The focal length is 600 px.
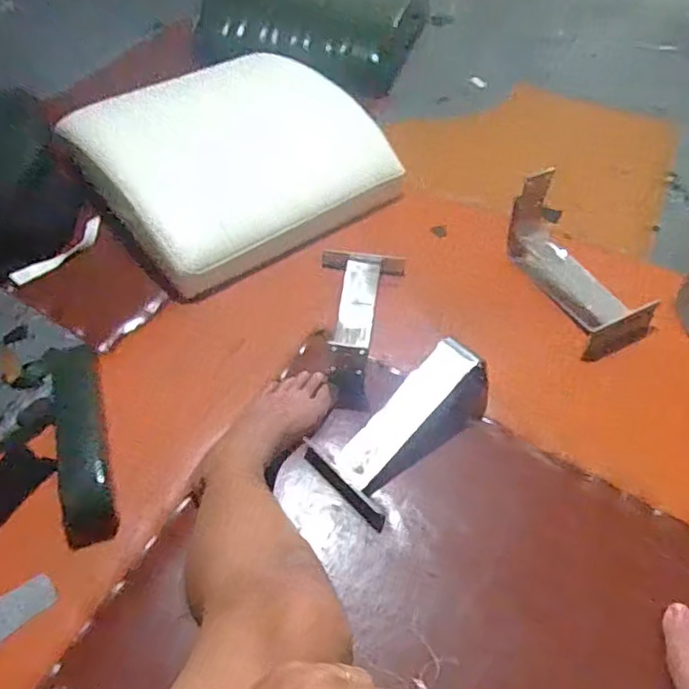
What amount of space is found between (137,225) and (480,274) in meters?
0.634

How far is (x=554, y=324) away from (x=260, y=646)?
0.758 m

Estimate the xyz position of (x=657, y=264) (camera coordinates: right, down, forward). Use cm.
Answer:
(58.4, -15.0, 110.8)

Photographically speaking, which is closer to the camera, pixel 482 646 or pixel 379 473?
pixel 482 646

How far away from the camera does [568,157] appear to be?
1235mm

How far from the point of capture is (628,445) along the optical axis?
90.3cm

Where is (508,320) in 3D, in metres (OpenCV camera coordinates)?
(0.277, -0.040, 1.004)

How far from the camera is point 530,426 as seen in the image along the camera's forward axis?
35.16 inches

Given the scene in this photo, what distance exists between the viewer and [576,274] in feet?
3.283

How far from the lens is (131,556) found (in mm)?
748

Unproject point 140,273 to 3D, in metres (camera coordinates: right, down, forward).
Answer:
(-0.387, -0.134, 1.131)

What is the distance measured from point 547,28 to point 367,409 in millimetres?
1339

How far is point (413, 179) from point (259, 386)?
0.556 meters

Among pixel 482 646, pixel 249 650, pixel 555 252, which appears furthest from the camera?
pixel 555 252

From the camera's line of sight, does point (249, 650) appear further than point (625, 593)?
No

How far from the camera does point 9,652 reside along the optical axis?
0.673 meters

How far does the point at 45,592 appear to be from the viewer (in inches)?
27.93

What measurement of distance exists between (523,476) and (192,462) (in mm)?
447

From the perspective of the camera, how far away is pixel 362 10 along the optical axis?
148.0 centimetres

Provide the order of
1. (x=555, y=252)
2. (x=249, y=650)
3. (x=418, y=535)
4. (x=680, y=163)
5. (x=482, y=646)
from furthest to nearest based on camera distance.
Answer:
(x=680, y=163)
(x=555, y=252)
(x=418, y=535)
(x=482, y=646)
(x=249, y=650)

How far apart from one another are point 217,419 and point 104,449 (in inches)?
6.07

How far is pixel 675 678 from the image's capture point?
2.147 ft

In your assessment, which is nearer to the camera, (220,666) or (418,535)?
(220,666)
